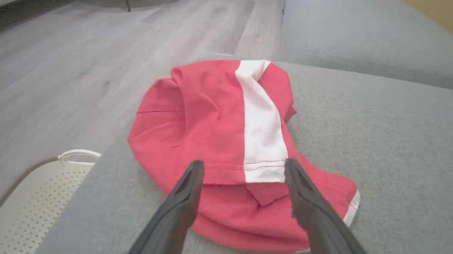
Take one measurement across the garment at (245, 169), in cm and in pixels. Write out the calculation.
Physical span ~ 18.0 cm
Edge pixels: (181, 66), (296, 252)
Span in the image = sqrt((296 - 181)**2 + (252 - 66)**2) = 219 px
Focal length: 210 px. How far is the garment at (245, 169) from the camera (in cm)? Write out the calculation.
Distance = focal length * physical span / span in the image = 210 * 18.0 / 219 = 17.3 cm
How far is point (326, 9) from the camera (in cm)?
67.0
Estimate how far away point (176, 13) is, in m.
1.557
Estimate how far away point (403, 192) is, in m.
0.190
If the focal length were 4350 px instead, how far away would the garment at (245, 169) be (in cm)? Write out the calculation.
Distance = focal length * physical span / span in the image = 4350 * 18.0 / 219 = 357.5 cm
